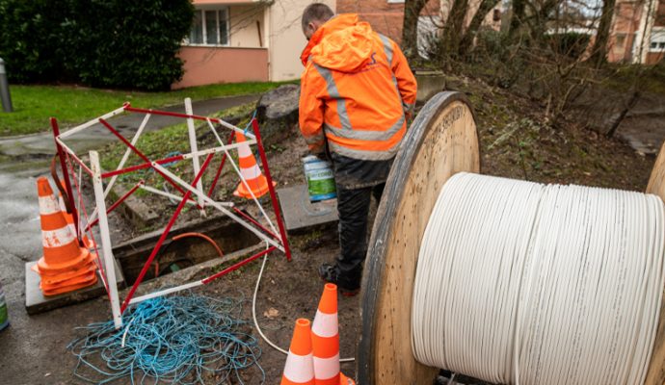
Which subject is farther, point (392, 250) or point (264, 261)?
point (264, 261)

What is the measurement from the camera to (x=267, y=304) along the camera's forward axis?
12.7 feet

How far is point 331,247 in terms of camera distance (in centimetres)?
463

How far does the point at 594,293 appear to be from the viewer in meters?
2.11

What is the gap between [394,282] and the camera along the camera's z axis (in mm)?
2109

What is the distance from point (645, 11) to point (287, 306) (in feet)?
24.5

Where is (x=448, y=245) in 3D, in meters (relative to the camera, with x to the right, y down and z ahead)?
(0.55, 0.25, 2.34)

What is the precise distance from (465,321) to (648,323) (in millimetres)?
733

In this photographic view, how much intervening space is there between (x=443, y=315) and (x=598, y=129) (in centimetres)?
758

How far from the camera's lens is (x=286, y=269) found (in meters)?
4.29

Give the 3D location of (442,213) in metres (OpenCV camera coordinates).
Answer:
(0.55, 0.10, 2.44)

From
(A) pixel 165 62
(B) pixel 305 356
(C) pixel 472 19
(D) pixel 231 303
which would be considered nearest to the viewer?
(B) pixel 305 356

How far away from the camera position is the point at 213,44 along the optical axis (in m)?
19.9

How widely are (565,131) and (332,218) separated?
4738mm

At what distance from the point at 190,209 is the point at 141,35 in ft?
38.4

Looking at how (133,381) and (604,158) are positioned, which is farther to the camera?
(604,158)

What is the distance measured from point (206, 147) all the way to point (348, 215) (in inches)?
171

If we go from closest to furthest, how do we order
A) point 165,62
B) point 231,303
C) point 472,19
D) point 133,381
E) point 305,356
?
point 305,356
point 133,381
point 231,303
point 472,19
point 165,62

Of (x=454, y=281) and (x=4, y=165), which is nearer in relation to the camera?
(x=454, y=281)

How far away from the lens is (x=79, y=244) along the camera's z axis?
4.08 meters

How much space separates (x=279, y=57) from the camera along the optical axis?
63.7ft

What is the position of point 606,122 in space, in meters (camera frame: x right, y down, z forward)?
(4.85, -1.24, 8.73)

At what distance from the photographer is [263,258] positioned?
4.40m
